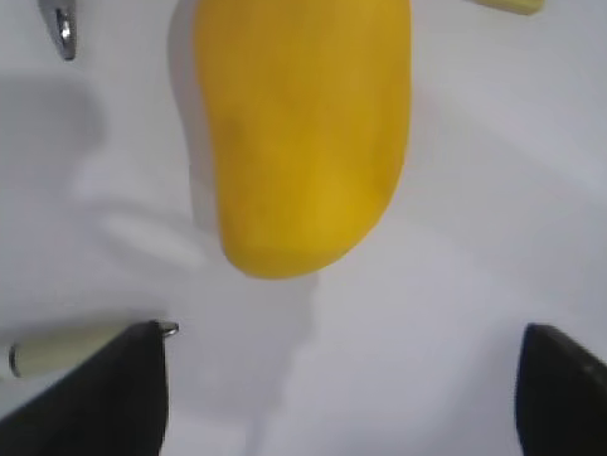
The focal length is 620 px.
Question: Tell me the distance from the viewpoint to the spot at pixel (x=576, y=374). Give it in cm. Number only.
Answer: 9.5

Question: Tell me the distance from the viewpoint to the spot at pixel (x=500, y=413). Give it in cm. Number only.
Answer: 23.0

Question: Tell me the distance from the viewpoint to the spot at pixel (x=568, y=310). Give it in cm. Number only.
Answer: 22.7

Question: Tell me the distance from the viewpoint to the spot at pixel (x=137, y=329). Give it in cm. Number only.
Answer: 11.6

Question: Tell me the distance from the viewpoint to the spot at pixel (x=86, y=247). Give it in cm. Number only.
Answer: 22.0

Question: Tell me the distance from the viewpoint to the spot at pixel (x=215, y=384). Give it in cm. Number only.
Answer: 22.7

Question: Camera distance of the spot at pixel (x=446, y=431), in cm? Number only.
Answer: 23.1

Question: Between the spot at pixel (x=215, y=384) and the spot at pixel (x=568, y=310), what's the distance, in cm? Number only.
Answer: 13.1

